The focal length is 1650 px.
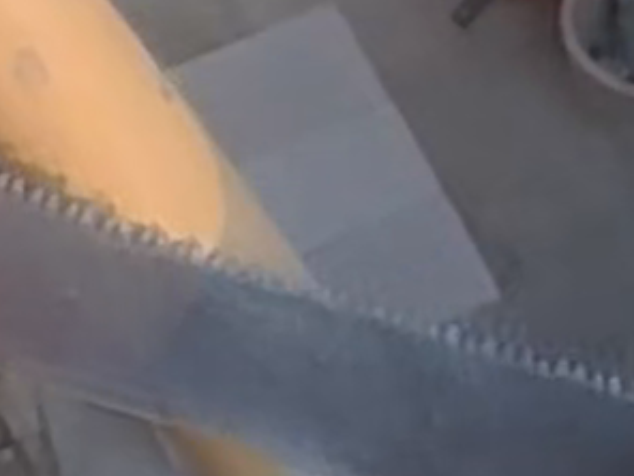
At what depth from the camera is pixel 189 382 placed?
59.0 centimetres

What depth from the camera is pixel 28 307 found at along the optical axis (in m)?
0.587

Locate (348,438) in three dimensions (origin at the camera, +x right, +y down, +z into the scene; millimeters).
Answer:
(11, 72, 593)

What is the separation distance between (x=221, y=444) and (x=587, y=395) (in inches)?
5.41

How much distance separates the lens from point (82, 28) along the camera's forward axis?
63.0cm

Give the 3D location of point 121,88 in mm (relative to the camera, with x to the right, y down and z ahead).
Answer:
(-75, -57, 632)

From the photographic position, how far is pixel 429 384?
60.8 centimetres

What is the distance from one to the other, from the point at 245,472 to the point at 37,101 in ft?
0.531

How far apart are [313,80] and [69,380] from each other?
2109 millimetres

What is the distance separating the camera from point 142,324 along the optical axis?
23.35 inches

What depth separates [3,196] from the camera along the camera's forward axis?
1.966 ft

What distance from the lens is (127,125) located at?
2.067ft

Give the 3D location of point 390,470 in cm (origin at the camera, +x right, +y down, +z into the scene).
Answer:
(2.6, 8.3, 59.2)

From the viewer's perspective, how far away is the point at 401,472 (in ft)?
1.941

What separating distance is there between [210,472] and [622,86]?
2.440m

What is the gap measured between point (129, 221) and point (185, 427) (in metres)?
0.080

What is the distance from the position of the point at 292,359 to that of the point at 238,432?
3.4 cm

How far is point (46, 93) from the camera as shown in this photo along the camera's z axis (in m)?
0.624
